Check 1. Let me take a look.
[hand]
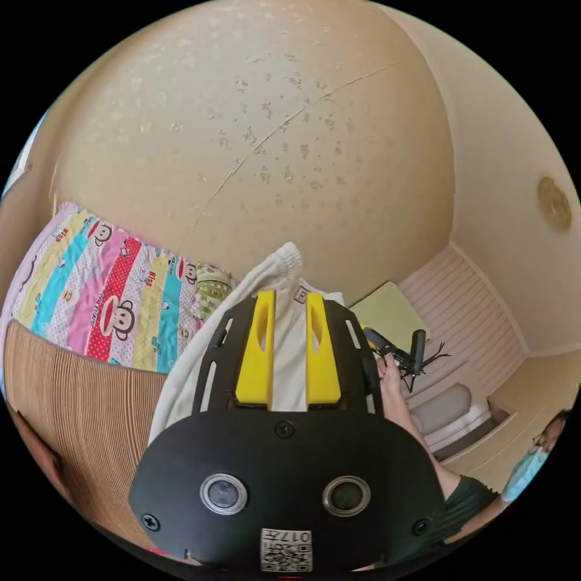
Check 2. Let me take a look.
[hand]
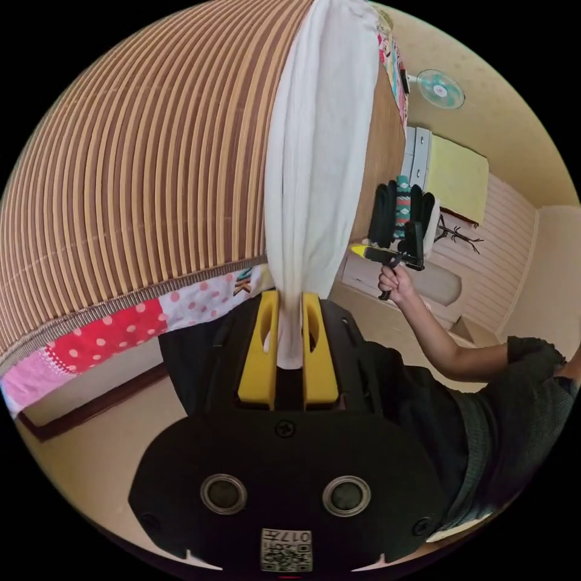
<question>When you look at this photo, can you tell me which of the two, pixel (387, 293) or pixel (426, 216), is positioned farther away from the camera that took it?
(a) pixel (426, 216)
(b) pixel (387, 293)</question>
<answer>(a) pixel (426, 216)</answer>
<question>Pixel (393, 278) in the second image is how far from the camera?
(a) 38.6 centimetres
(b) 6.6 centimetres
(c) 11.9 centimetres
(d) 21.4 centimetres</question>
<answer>(a) 38.6 centimetres</answer>
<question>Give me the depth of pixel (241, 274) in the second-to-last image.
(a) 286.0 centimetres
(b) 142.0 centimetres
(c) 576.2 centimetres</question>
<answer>(b) 142.0 centimetres</answer>
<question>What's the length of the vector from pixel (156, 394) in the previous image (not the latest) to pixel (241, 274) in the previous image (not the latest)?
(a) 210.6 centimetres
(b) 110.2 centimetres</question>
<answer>(b) 110.2 centimetres</answer>
